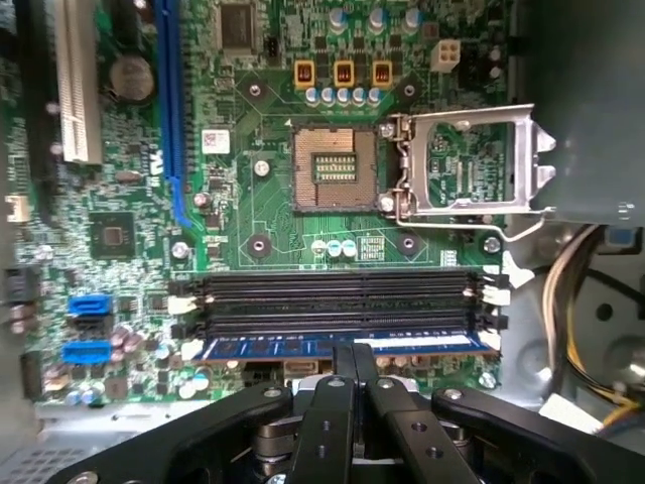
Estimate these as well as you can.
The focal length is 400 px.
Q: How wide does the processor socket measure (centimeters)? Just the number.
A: 3.9
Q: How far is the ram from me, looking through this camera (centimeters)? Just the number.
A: 18.4
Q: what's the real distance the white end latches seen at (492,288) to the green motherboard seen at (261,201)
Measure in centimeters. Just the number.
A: 12.1
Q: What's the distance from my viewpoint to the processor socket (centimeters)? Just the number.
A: 19.6
